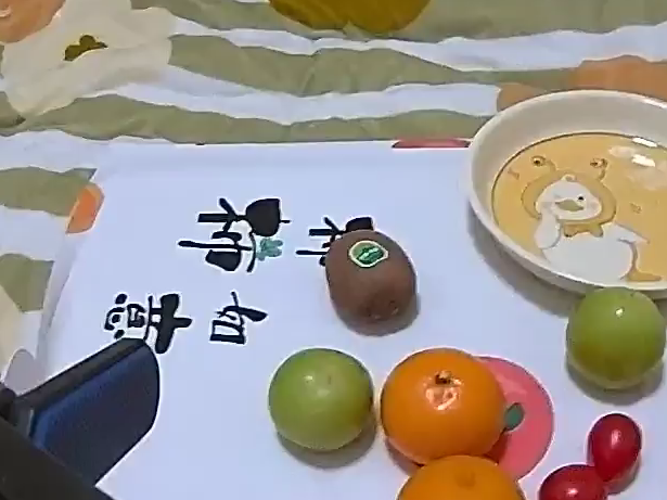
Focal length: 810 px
[request] If you had to point to where the white fruit-print cloth seen at <213, 447> isn't, would you point right or left of centre?
[reply] right
[request] Which border of the image, right or left, is farther from the white fruit-print cloth seen at <213, 447>?
[reply] right
